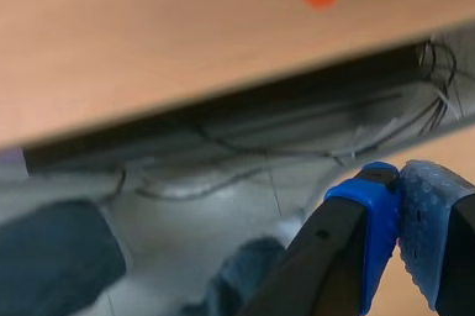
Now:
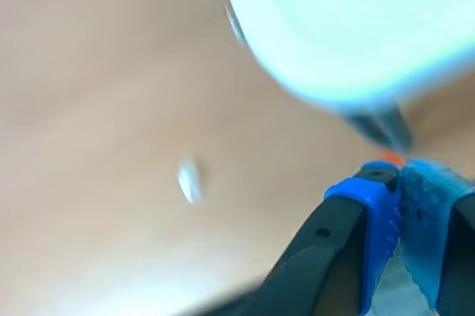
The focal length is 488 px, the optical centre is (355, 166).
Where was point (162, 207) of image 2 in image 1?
out of view
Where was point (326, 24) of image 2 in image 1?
out of view
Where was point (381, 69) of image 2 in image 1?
out of view
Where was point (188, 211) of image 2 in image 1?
[66, 8]
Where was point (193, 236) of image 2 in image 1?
[68, 38]
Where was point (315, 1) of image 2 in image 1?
out of view
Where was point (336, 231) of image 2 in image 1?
on the gripper
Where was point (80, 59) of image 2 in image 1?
out of view
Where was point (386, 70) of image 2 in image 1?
out of view
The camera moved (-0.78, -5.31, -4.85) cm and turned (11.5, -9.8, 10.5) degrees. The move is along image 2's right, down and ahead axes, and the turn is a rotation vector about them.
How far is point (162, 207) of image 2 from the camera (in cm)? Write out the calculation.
Match in image 1: out of view, so can't triangulate
Depth by eye ≈ 48.8 cm
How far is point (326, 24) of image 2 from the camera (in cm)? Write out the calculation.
Match in image 1: out of view, so can't triangulate
Depth by eye ≈ 22.8 cm
